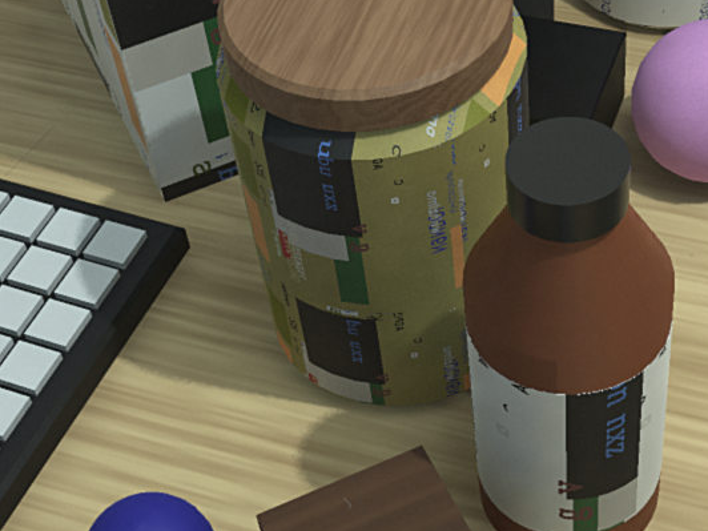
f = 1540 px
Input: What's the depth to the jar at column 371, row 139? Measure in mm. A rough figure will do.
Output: The camera is separated from the jar at column 371, row 139 by 409 mm.
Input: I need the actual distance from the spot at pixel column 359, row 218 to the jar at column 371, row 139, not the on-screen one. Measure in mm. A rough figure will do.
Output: Taking depth into account, the spot at pixel column 359, row 218 and the jar at column 371, row 139 are 28 mm apart.
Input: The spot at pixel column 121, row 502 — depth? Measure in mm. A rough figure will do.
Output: From the lens, the spot at pixel column 121, row 502 is about 442 mm away.
